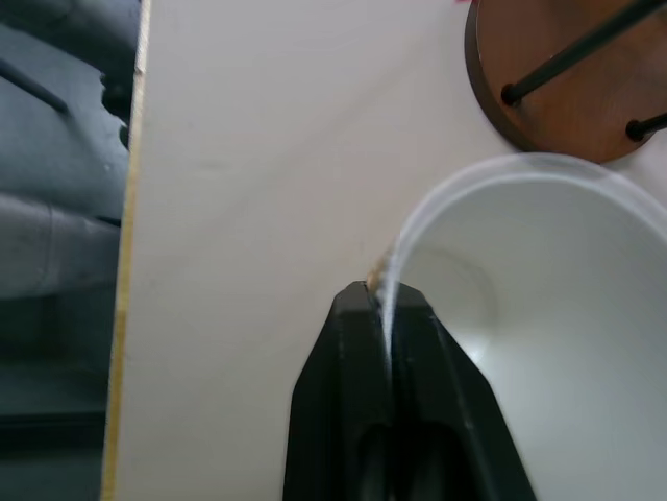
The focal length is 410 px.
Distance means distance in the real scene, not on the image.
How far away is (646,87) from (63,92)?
0.979 m

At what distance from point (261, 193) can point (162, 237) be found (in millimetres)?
41

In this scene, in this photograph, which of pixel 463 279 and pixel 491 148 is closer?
pixel 463 279

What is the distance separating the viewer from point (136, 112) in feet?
0.515

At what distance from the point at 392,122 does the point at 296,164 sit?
0.153ft

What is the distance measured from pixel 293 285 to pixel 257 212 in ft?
0.106

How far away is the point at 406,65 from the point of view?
180 mm

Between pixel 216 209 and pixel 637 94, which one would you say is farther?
pixel 637 94

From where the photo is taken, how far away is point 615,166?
0.655ft

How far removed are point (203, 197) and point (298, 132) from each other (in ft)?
0.154

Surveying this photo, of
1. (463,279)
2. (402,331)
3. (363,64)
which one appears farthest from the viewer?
(363,64)

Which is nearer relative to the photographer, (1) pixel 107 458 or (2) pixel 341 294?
(2) pixel 341 294

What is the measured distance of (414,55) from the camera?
0.182 meters

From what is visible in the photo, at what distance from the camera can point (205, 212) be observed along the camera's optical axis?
16.0 cm

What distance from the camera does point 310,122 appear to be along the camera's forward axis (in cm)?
17.0

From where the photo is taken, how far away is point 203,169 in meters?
0.160

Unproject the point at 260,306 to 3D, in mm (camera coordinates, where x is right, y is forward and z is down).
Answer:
(-27, 162, 22)

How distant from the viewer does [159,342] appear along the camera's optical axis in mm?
153

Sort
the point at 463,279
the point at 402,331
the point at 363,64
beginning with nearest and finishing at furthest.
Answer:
the point at 402,331 → the point at 463,279 → the point at 363,64

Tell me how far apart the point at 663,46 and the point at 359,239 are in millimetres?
181

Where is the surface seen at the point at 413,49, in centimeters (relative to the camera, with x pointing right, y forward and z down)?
(3.8, 18.2, -8.9)

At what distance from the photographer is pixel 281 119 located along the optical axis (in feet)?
0.551

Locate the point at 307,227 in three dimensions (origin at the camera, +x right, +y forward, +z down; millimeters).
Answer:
(-8, 168, -10)
